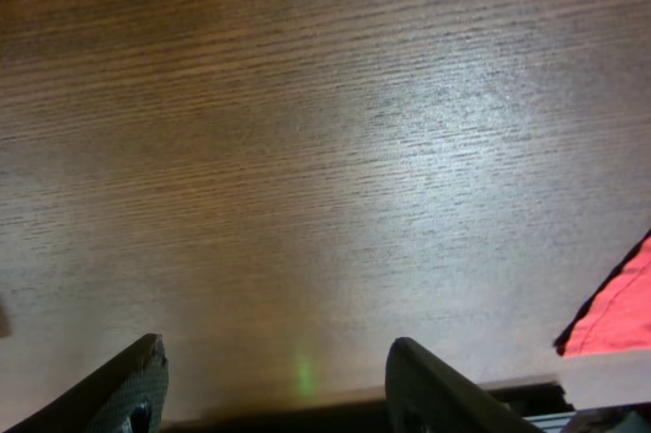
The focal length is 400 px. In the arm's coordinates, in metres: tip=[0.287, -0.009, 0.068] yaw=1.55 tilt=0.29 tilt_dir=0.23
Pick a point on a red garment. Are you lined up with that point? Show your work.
Red garment: at (625, 324)
Spot straight below the gripper: (262, 168)
Offset right in the picture ≈ 0.222 m
Offset up in the picture ≈ -0.122 m
Picture right, in the arm's axes = (cos(yaw), sin(yaw)) = (cos(1.55), sin(1.55)) = (0.021, 1.000)
Picture up, in the arm's axes = (-sin(yaw), cos(yaw)) = (-1.000, 0.021)
Move = offset right · picture right + offset up · picture up = 0.222 · (0.021, 1.000) + (-0.122) · (-1.000, 0.021) = (0.127, 0.219) m
Target = tip + move = (0.287, -0.009) + (0.127, 0.219) = (0.414, 0.210) m
Length of the move = √(0.127² + 0.219²) = 0.253 m
Lined up (within 0.02 m)? 0.253 ≥ 0.02, so no
